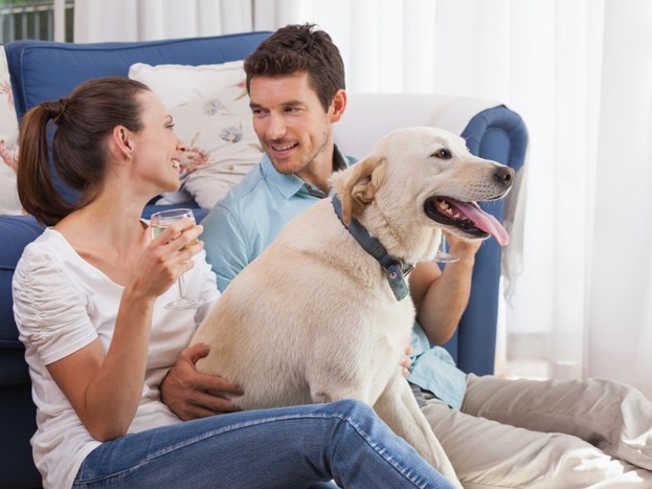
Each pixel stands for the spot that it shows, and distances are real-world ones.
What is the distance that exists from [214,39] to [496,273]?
1.40 meters

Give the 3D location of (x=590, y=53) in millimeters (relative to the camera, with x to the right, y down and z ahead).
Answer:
(939, -676, 3118)

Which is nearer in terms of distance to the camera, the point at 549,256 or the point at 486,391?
the point at 486,391

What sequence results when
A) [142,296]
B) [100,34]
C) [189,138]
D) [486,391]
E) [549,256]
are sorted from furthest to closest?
[100,34]
[549,256]
[189,138]
[486,391]
[142,296]

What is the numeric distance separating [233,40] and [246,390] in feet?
6.22

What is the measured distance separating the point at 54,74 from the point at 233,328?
1631mm

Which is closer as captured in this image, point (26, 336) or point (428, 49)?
point (26, 336)

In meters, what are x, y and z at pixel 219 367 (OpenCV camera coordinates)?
(-0.18, 0.21, 1.51)

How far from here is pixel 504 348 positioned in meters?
3.39

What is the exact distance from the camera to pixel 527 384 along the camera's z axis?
2.00 m

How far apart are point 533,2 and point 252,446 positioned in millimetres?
2428

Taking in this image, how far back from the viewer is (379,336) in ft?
4.71

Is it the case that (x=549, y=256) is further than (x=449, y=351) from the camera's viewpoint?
Yes

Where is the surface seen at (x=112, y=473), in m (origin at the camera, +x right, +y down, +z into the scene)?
(-0.32, 0.35, 1.33)

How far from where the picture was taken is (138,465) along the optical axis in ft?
4.34

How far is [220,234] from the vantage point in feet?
6.26

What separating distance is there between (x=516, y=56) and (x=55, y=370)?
237 cm

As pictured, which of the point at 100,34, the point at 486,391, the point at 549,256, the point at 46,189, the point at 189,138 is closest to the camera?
the point at 46,189

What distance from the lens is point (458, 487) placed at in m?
1.38

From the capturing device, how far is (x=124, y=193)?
164cm

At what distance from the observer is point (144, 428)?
1508mm

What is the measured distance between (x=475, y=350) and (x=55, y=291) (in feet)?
4.08

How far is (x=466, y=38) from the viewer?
3393 mm
